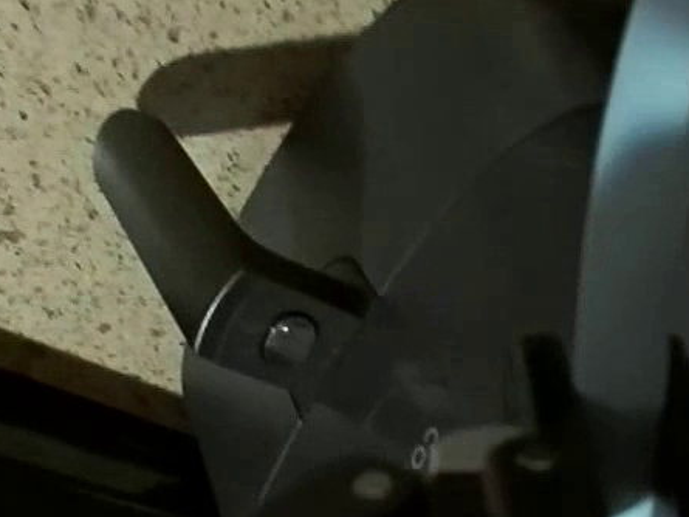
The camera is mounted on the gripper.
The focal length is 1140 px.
**Which one is more in the foreground, the surface at (469, 318) or the surface at (42, 260)?**
The surface at (469, 318)

**Depth of the surface at (547, 178) from the viewer? (Unit: centimetres)**
~32.9 cm

**Is the surface at (586, 194) or is the surface at (54, 294) the farther one from the camera?**
The surface at (54, 294)

**Check which of the surface at (507, 184) and the surface at (553, 367) is farther from the camera.**
The surface at (507, 184)

**I need the actual distance from the surface at (586, 194) to the surface at (553, 367), not the on-screen one. (Unit: centimetres)**
~16.8 cm

